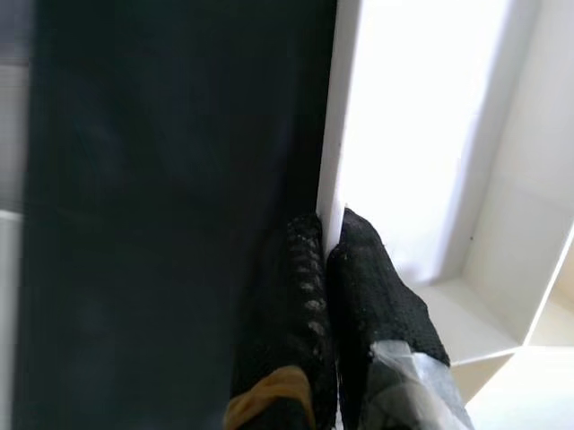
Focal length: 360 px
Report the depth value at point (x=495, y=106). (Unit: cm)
14.7 cm
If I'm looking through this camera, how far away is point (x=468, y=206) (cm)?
16.4 cm
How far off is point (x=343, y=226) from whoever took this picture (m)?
0.078 m
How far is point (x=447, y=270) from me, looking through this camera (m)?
0.176 m
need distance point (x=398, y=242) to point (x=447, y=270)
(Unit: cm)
3.8 cm
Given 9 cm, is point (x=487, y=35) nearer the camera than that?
no
